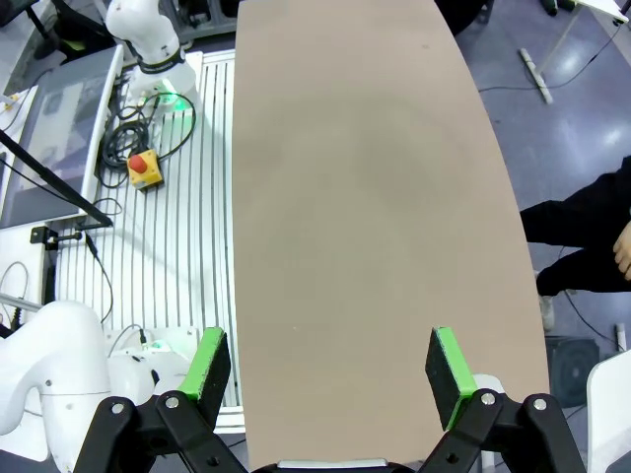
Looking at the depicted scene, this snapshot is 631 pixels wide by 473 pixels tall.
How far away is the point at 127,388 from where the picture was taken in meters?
0.461

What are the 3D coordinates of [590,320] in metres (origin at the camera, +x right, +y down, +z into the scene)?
(1.454, 0.409, 1.488)

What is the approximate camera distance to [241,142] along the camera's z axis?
722 millimetres

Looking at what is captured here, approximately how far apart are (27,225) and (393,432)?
1015mm

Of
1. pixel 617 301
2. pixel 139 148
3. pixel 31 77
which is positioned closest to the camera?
pixel 139 148

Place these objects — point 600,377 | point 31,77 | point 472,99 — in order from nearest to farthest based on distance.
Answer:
1. point 600,377
2. point 472,99
3. point 31,77

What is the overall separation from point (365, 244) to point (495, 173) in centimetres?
34.6

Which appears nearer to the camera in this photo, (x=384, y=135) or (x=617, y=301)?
(x=384, y=135)

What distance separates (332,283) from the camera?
25.21 inches

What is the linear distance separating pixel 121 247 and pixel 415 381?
2.397ft

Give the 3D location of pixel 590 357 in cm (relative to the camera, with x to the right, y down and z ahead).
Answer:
(103.3, 42.9, 102.9)

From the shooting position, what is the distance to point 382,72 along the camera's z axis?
0.787m

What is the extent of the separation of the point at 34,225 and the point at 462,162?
3.561 feet

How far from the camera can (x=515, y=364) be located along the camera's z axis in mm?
598

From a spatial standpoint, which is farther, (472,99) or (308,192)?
(472,99)

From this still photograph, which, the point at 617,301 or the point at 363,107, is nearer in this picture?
the point at 363,107

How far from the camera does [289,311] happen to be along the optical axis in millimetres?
623

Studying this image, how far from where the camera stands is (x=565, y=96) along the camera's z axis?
1931 mm

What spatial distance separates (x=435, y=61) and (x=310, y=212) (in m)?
0.534

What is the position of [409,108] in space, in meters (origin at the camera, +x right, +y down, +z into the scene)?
(0.208, -0.307, 0.756)

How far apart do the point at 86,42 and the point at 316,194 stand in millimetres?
1952

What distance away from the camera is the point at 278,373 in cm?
59.1

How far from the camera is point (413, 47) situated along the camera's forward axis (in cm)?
81.8
